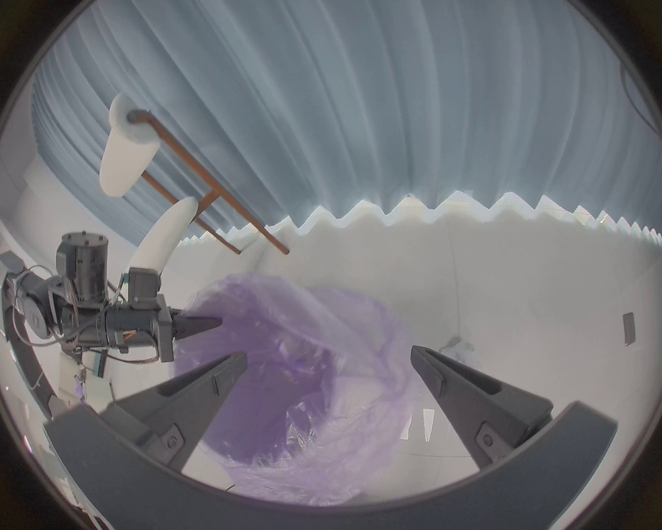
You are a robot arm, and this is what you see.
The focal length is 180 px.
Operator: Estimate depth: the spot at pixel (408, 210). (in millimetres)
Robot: It's about 653 millimetres away.
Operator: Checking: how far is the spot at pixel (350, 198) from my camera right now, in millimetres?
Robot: That's 695 millimetres.
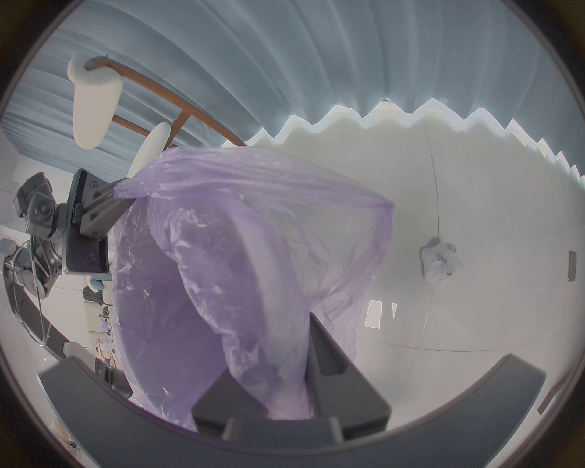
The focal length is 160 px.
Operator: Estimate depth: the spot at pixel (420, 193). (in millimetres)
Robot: It's about 378 millimetres away.
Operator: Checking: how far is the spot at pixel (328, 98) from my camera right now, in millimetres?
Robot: That's 488 millimetres.
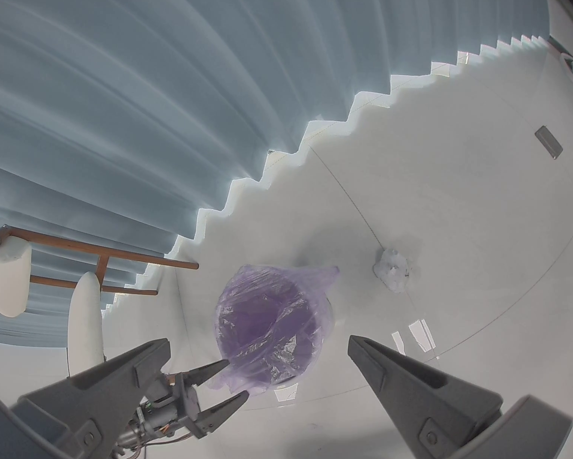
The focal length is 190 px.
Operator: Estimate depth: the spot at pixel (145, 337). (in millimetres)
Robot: It's about 789 millimetres away.
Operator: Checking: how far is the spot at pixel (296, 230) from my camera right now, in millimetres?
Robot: That's 631 millimetres.
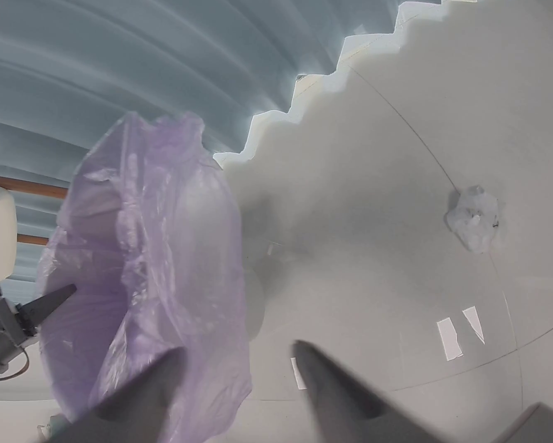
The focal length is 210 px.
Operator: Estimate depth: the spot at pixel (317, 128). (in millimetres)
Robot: It's about 581 millimetres away.
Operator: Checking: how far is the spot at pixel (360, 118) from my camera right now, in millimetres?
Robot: That's 512 millimetres.
